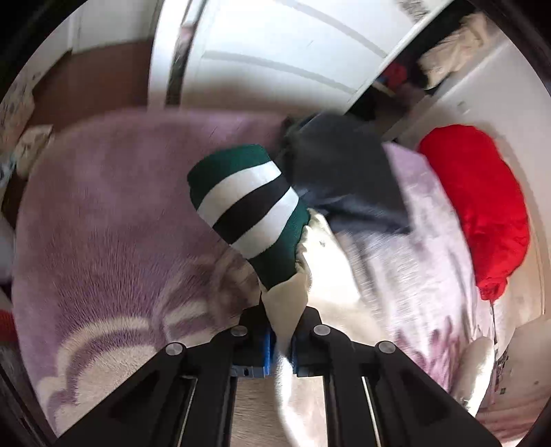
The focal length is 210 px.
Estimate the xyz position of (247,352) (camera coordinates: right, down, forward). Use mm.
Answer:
(-10, 43, 68)

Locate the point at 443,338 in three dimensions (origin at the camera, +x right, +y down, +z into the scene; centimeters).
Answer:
(45.2, 28.6, 38.5)

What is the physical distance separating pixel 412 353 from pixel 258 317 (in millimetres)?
390

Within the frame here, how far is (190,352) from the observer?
0.207ft

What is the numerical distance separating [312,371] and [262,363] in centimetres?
1.9

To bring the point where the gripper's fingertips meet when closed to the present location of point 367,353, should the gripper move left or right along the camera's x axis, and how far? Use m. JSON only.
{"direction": "right", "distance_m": 0.034}

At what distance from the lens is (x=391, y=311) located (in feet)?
1.01

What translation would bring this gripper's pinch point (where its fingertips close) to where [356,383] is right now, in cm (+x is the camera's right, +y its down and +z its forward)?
(2.4, 0.9, -8.4)

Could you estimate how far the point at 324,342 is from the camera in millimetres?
69

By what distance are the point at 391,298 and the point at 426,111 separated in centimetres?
163.4

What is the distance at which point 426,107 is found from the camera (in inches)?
43.89

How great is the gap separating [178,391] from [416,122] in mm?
1888

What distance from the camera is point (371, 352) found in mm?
64

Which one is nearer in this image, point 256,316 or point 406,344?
point 256,316

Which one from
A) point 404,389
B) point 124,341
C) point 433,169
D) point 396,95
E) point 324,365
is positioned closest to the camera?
point 404,389

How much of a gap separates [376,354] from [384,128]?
1.91 m

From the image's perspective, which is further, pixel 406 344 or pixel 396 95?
pixel 396 95

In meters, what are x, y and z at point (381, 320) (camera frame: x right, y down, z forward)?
(0.170, 0.141, 0.289)

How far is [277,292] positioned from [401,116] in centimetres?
187.8

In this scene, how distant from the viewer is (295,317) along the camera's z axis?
8.3cm

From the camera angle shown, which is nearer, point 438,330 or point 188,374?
point 188,374

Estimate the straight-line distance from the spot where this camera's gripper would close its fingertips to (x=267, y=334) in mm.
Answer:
54

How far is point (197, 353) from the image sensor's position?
0.206ft

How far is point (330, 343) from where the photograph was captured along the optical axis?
67 mm

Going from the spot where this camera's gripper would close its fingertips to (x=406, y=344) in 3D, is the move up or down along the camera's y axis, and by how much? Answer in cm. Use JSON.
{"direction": "down", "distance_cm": 17.1}

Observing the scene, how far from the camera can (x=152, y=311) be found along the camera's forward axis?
0.586ft

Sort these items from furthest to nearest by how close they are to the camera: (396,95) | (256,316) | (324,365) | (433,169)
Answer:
1. (396,95)
2. (433,169)
3. (256,316)
4. (324,365)
